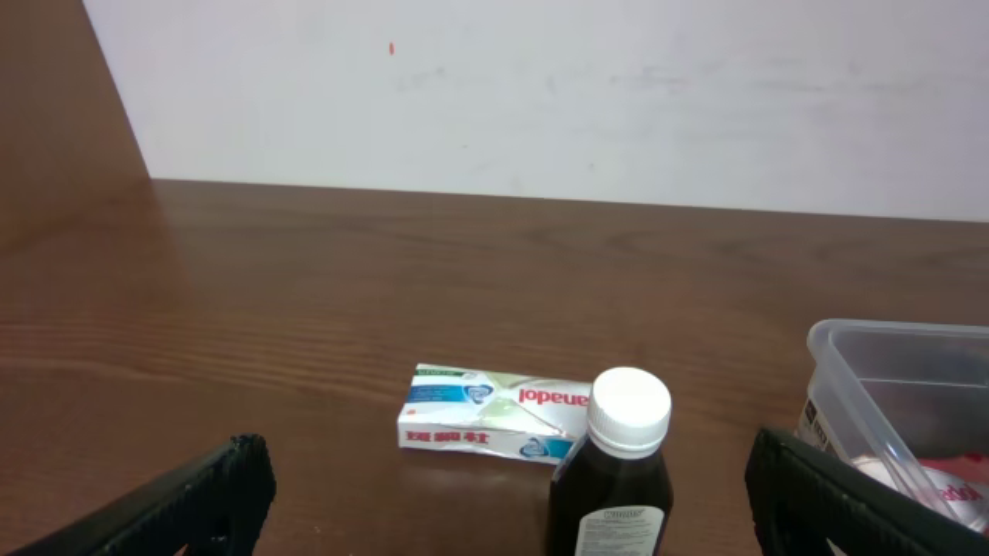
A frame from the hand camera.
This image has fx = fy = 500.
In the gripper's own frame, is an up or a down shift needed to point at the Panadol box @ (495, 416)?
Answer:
It's down in the gripper's frame.
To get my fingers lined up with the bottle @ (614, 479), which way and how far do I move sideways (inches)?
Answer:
It comes to 1.8 in to the right.
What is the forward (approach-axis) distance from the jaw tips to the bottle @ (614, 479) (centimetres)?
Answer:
6.7 cm more.
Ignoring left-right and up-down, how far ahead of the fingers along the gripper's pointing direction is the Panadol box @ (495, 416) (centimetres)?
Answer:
14.8 cm more.
